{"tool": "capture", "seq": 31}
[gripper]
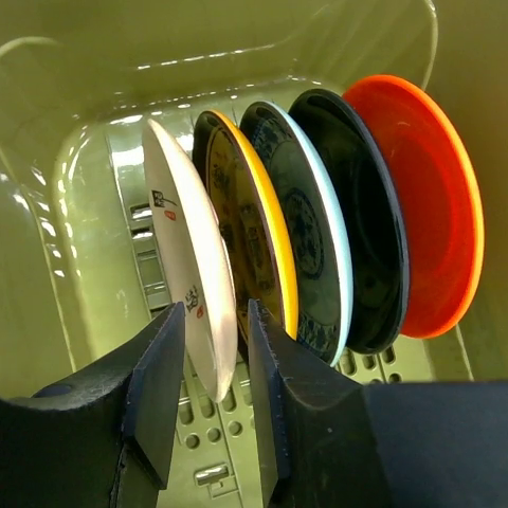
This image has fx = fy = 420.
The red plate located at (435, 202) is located 13 cm from the end effector's fingertips.
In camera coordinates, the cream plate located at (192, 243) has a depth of 17 cm.
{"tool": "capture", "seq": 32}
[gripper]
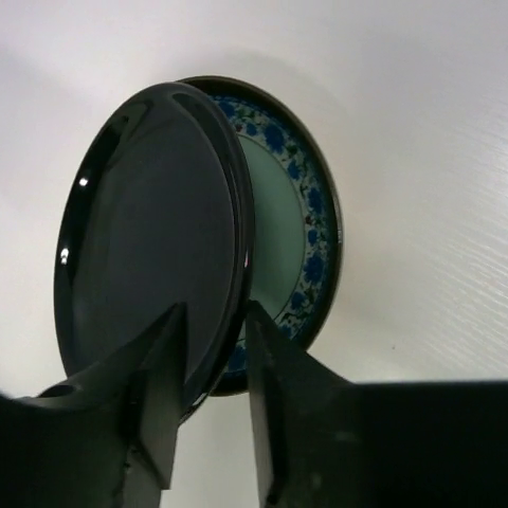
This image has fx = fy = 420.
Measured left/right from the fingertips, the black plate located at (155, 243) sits 3 cm to the left.
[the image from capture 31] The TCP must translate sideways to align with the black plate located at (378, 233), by 7 cm to the right.
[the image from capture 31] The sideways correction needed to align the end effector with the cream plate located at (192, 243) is 1 cm to the left.
